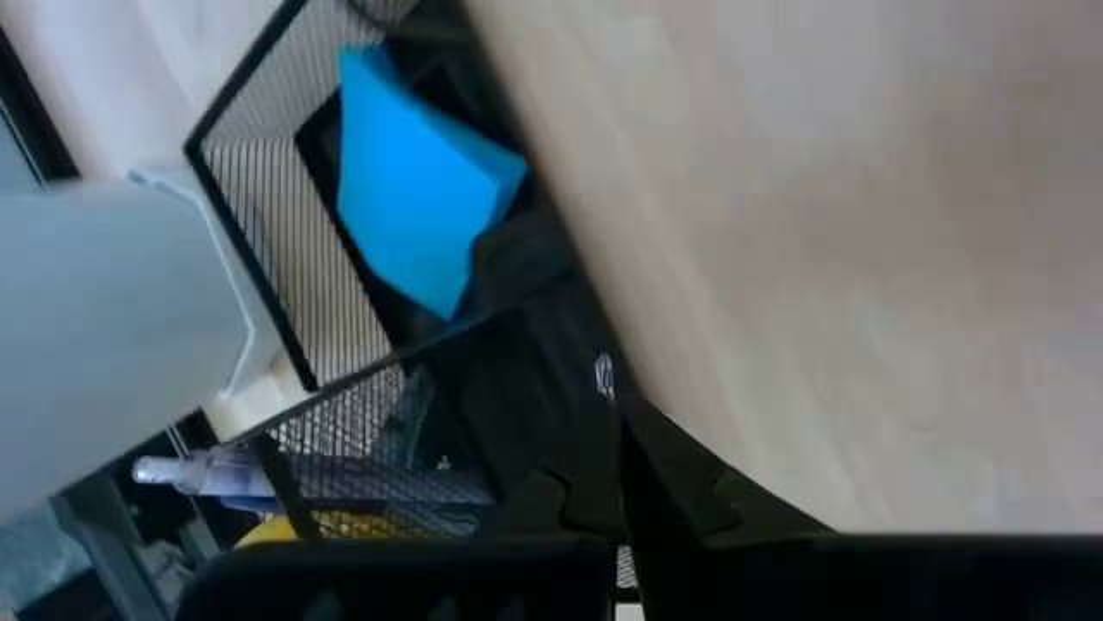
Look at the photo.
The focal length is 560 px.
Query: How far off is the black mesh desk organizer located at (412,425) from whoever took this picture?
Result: Around 7.7 inches.
